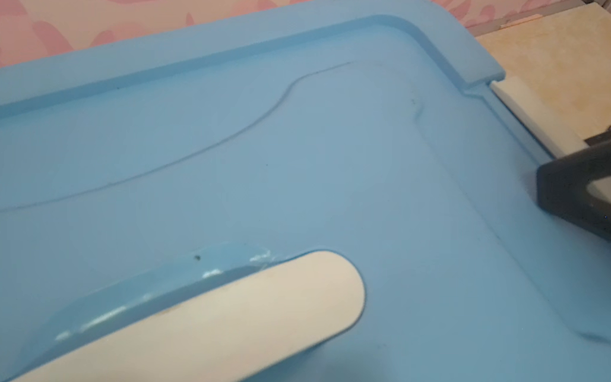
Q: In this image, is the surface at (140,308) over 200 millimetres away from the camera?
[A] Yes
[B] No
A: [B] No
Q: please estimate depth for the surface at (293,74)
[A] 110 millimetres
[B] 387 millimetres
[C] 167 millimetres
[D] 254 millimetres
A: [C] 167 millimetres
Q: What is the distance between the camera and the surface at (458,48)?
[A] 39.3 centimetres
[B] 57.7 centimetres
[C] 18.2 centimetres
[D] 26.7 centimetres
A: [C] 18.2 centimetres
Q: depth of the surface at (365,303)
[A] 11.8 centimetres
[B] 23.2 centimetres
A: [A] 11.8 centimetres
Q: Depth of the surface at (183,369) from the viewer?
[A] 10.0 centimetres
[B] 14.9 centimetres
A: [A] 10.0 centimetres
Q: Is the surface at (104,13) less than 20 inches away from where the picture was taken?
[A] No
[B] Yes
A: [B] Yes
